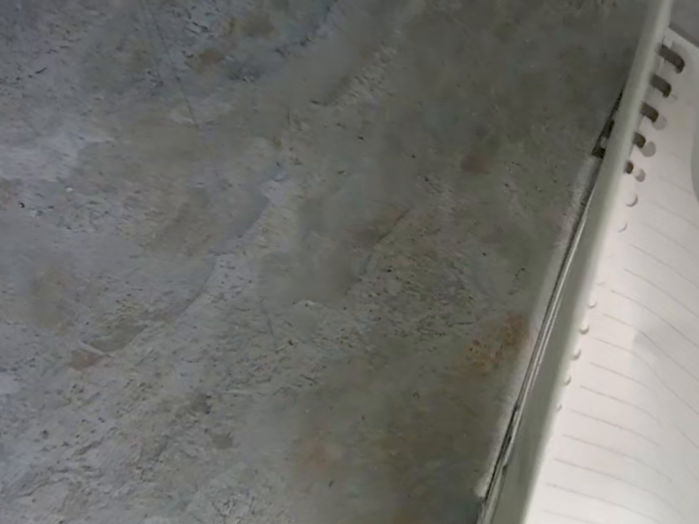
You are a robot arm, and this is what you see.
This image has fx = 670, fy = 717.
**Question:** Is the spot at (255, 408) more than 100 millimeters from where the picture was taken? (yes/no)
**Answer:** yes

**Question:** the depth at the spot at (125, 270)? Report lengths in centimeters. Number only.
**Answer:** 23.3

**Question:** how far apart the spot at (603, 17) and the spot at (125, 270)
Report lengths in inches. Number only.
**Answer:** 7.0

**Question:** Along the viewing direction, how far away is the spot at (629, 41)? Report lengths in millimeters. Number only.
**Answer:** 233

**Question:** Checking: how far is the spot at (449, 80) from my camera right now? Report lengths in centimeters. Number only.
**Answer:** 23.3

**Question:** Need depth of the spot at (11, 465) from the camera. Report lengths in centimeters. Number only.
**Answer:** 23.6

